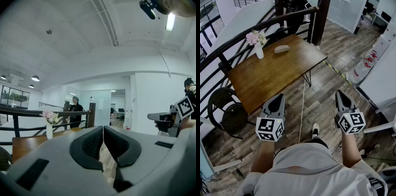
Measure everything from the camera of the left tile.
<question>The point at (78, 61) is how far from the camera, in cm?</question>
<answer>237.6 centimetres, roughly.</answer>
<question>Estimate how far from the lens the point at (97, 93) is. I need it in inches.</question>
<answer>It's 154.6 inches away.</answer>
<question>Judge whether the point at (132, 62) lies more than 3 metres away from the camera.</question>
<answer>No</answer>
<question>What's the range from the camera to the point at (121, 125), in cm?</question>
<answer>Estimated at 337.5 centimetres.</answer>
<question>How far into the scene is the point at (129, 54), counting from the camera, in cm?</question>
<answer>Maybe 139.8 centimetres.</answer>
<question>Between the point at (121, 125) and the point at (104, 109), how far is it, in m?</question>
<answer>roughly 1.562 metres</answer>
